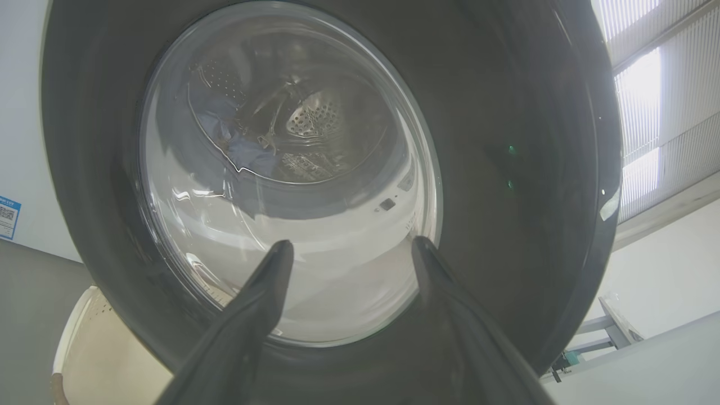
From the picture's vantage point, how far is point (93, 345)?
44.0cm

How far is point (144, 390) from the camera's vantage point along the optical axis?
456 mm

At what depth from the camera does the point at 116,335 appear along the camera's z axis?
0.475 metres
